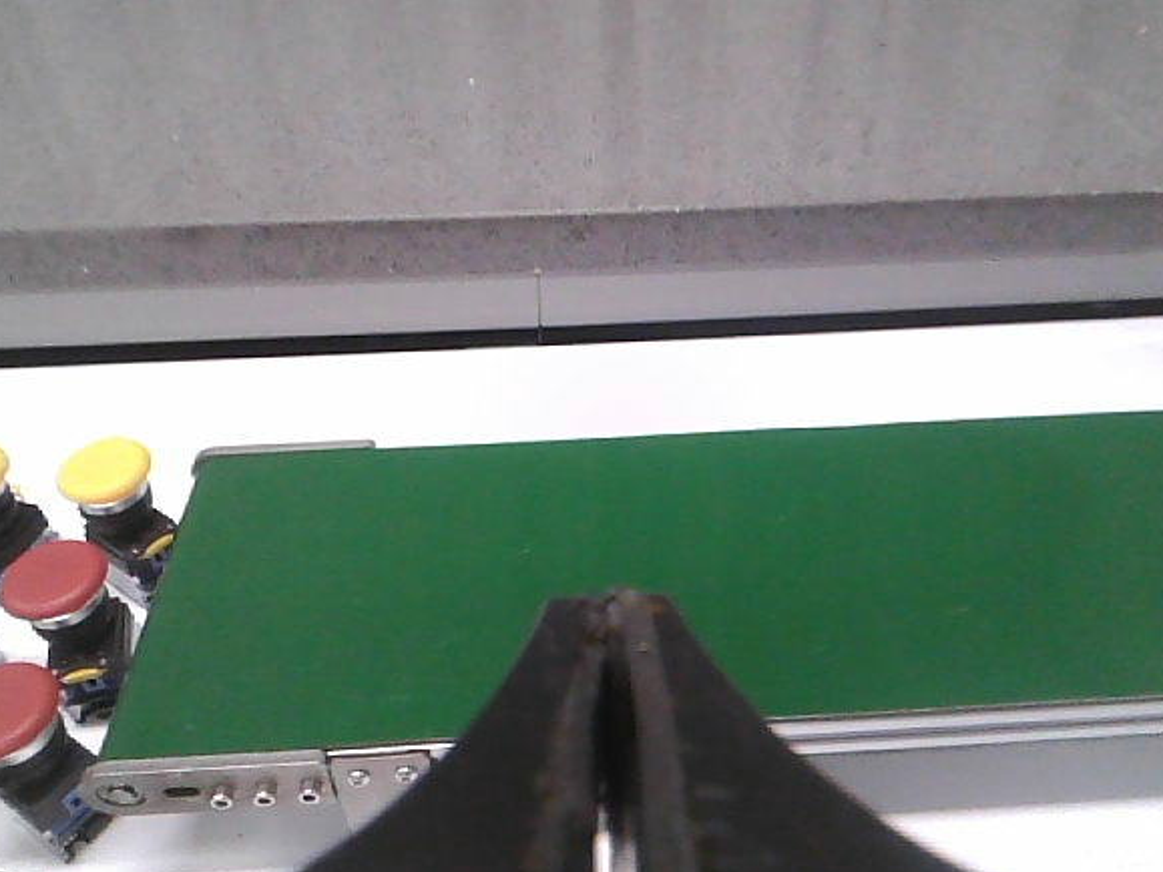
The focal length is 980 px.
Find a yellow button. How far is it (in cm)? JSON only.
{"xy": [105, 471], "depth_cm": 42.5}
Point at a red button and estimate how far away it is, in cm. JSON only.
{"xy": [7, 702], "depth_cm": 33.9}
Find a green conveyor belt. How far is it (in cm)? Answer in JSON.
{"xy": [350, 599], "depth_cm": 38.0}
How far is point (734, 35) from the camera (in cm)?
75.8
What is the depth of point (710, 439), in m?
0.45
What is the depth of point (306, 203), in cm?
55.2
